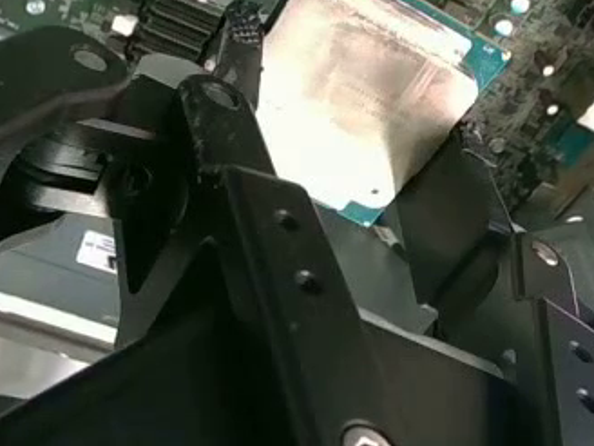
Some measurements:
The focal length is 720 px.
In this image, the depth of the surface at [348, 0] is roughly 5 inches.
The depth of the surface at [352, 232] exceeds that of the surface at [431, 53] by 8 inches.
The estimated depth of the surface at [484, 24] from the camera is 12 inches.
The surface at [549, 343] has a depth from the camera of 4 inches.
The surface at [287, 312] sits 3 inches from the camera.
